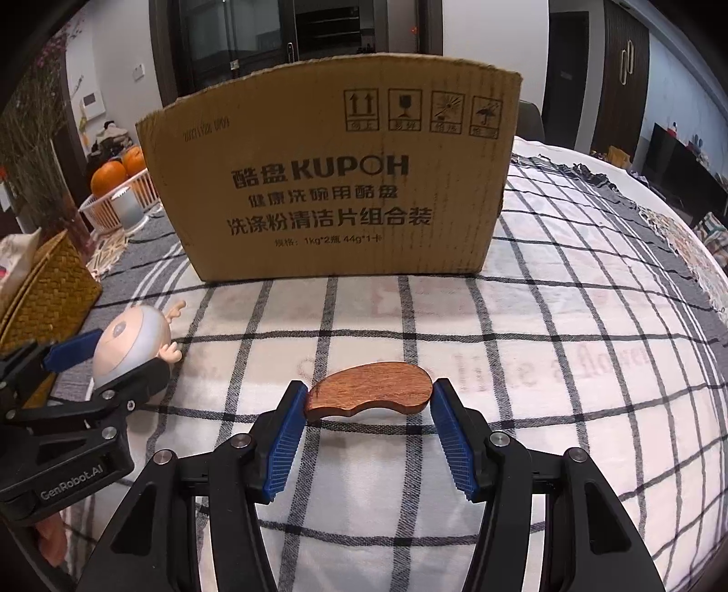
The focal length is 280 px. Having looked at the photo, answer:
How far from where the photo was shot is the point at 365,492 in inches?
4.46

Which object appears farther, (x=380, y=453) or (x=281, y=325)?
(x=281, y=325)

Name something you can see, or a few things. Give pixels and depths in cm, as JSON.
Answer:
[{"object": "cardboard box", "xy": [336, 181], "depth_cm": 14.7}, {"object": "checked cloth", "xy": [523, 345], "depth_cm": 16.1}]

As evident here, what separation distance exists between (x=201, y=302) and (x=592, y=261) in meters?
0.37

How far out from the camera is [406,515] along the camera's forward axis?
0.10m

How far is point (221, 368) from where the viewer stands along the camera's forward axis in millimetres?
161

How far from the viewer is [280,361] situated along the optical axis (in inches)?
6.42

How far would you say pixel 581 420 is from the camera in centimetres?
12.3

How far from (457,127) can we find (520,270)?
135 millimetres

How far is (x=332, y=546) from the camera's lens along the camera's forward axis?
95mm

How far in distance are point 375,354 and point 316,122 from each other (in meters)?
0.13

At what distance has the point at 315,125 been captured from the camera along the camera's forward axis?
11.9cm

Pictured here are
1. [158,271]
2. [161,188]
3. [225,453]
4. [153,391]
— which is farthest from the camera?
[158,271]

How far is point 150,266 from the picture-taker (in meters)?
0.24

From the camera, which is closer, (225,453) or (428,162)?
(225,453)

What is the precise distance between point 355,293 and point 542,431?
0.15 metres

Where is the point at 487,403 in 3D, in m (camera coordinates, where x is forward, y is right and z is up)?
(0.139, 0.065, -0.049)

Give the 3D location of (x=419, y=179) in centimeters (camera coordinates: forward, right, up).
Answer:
(14.4, 2.9, 7.6)
